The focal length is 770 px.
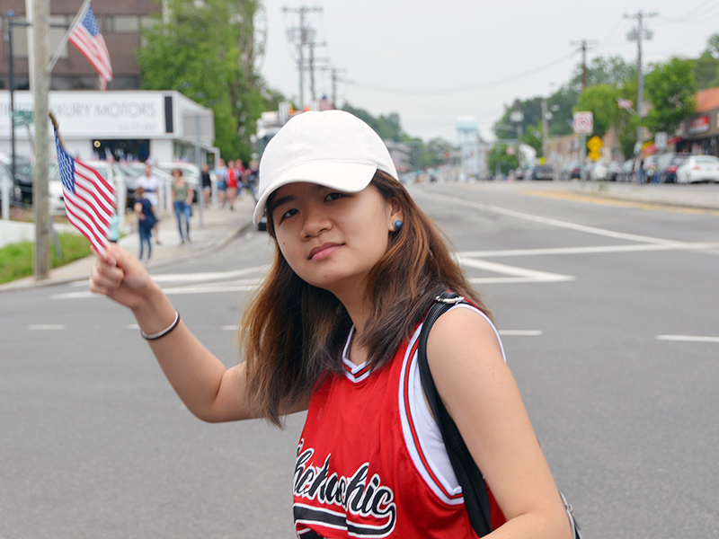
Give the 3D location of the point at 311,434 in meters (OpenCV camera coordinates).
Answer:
(-0.11, 0.38, 1.78)

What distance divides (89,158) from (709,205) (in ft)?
85.8

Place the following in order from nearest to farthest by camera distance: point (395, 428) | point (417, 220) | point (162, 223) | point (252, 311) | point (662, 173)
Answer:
point (395, 428), point (417, 220), point (252, 311), point (162, 223), point (662, 173)

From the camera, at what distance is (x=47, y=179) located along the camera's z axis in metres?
14.7

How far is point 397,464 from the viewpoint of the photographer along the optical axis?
1.49m

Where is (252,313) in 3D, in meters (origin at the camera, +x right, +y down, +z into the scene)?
(-0.30, 0.12, 2.15)

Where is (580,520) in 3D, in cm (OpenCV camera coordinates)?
(108, 123, 377)

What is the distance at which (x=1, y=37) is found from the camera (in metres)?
58.1

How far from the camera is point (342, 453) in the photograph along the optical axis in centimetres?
161

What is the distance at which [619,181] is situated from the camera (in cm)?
5225

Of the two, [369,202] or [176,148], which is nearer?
[369,202]

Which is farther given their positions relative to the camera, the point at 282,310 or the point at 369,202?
the point at 282,310

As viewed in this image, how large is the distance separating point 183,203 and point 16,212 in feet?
23.6

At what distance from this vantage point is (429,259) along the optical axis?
1763 millimetres

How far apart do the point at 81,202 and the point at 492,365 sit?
104cm

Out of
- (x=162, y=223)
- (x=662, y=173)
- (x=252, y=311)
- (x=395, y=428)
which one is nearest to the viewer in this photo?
(x=395, y=428)

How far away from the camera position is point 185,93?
165ft

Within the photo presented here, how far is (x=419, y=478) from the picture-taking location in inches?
58.0

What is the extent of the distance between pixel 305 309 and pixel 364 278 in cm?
36

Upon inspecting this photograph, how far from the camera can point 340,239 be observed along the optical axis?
1.67 meters

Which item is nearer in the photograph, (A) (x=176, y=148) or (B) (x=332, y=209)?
(B) (x=332, y=209)

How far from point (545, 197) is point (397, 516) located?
32.4 metres

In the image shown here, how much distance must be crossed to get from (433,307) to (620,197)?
98.0 ft
